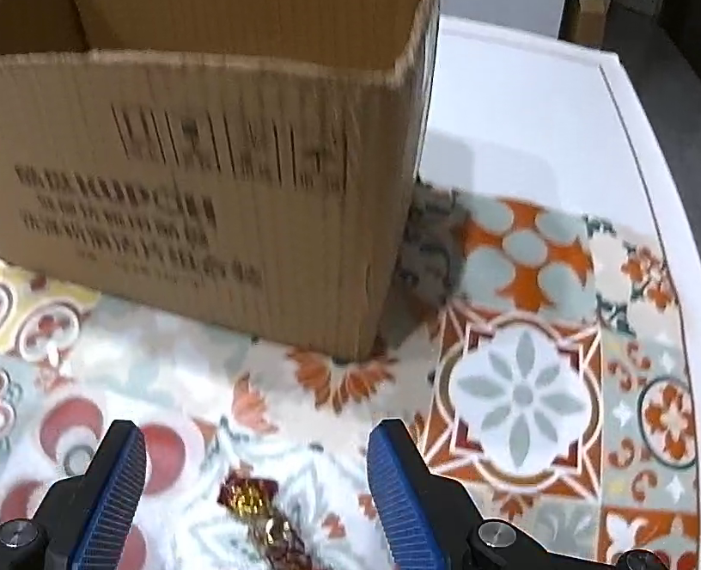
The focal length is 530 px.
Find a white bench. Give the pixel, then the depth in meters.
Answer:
(550, 84), 0.441 meters

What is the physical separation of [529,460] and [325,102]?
0.581 feet

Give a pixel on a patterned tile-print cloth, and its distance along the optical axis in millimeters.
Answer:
[524,385], 248 millimeters

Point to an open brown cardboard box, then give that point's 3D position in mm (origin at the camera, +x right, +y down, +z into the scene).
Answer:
(180, 179), at (-59, -38, 178)

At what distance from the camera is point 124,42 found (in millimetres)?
295

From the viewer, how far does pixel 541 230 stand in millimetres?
315

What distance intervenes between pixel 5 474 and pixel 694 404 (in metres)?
0.355

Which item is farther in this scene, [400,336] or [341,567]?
[400,336]

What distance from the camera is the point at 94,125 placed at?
6.51 inches

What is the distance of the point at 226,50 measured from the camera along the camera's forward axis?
0.288 metres

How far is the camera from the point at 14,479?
19.8cm

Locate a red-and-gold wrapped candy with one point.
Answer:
(279,536)

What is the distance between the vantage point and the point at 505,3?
1.155 meters

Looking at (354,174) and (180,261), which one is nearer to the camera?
(354,174)

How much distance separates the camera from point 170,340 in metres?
0.254

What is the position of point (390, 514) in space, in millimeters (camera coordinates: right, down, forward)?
(10, 47, 103)

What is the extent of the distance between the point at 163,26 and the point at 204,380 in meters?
0.212

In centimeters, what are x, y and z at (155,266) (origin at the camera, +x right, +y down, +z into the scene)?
(-8.7, -0.8, 22.8)

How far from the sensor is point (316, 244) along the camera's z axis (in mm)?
188

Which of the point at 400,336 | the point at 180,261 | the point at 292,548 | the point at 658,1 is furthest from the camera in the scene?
the point at 658,1

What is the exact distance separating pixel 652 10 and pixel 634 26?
1.272ft
